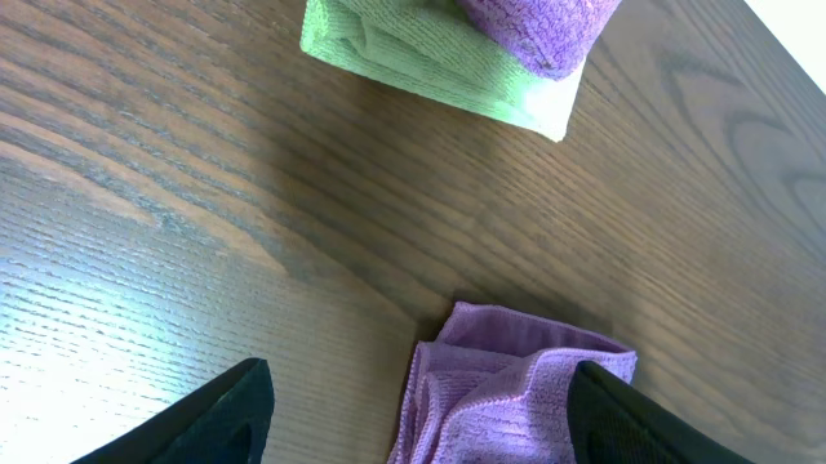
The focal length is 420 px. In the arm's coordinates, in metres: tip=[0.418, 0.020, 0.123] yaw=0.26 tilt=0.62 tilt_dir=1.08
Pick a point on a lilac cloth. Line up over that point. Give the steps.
Lilac cloth: pixel (485, 393)
Going straight down, the gripper lands at: (301, 293)
Error right in the picture ≈ 0.081 m
Error up in the picture ≈ -0.047 m
Picture right, in the arm's axes = (cos(yaw), sin(yaw)) = (cos(0.26), sin(0.26)) = (0.966, 0.257)
Picture up, in the arm's axes = (-sin(yaw), cos(yaw)) = (-0.257, 0.966)
Move = error right × picture right + error up × picture up = 0.081 × (0.966, 0.257) + (-0.047) × (-0.257, 0.966) = (0.090, -0.025) m
Goal = tip + move = (0.418, 0.020) + (0.090, -0.025) = (0.508, -0.005) m
Length of the move = √(0.090² + (-0.025)²) = 0.093 m
Lined up to begin with (within 0.02 m)? 0.093 ≥ 0.02, so no
